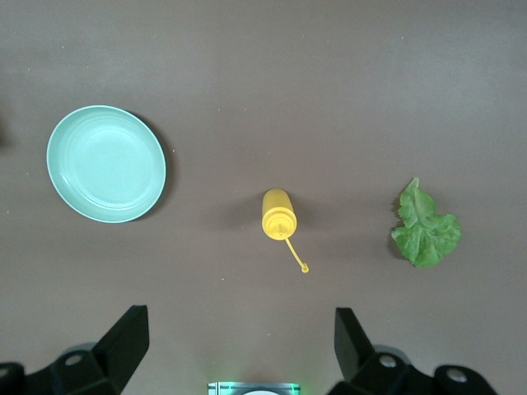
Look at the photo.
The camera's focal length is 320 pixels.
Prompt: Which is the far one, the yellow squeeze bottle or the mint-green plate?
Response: The mint-green plate is farther.

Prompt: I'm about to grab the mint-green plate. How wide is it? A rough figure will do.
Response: Close to 0.20 m.

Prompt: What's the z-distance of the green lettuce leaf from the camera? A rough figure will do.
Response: It's roughly 0.57 m from the lens.

